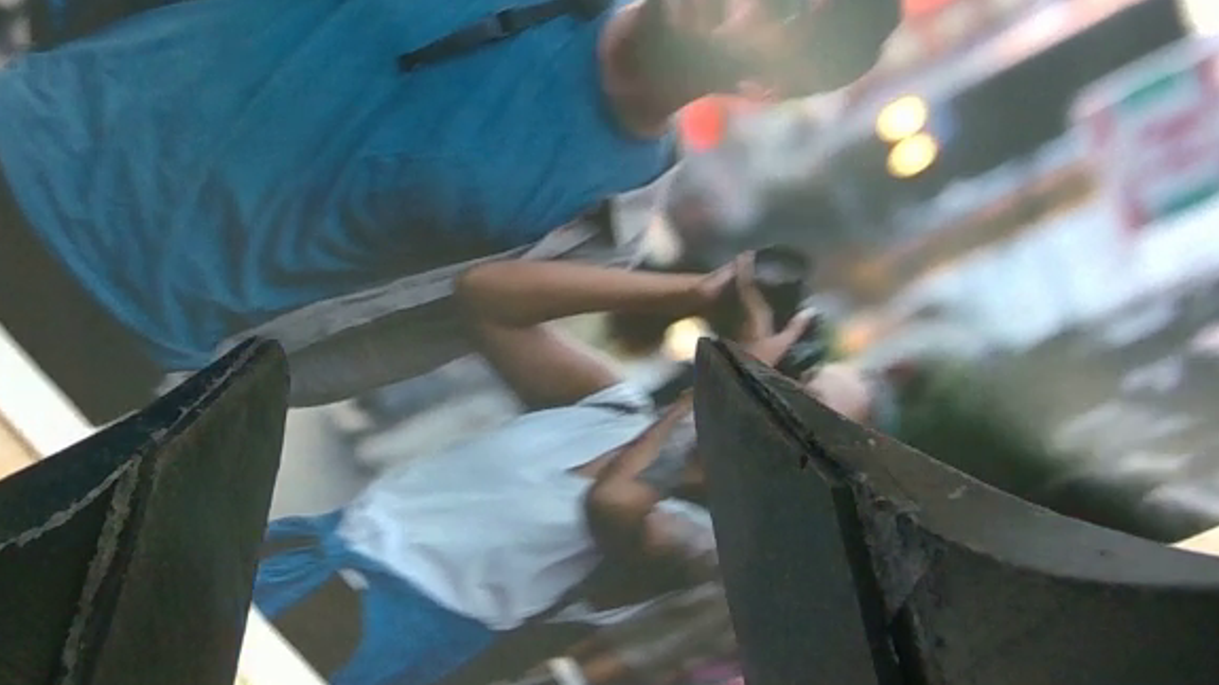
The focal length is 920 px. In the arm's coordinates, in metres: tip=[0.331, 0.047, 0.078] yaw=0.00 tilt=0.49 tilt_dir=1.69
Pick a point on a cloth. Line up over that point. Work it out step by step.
Cloth: pixel (418, 639)
Spot straight below the gripper: (505, 229)
Gap right in the image ≈ -0.023 m
Gap up in the image ≈ -0.126 m
Image right, in the arm's axes = (cos(yaw), sin(yaw)) = (cos(0.00), sin(0.00)) = (1.000, 0.000)
Image up, in the arm's axes = (-sin(yaw), cos(yaw)) = (0.000, 1.000)
Move = gap right × image right + gap up × image up = -0.023 × (1.000, 0.000) + (-0.126) × (0.000, 1.000) = (-0.023, -0.126) m
New position = tip + move = (0.331, 0.047) + (-0.023, -0.126) = (0.308, -0.079) m
Length of the move = √((-0.023)² + (-0.126)²) = 0.128 m
Already lined up (within 0.02 m)? 0.128 ≥ 0.02, so no
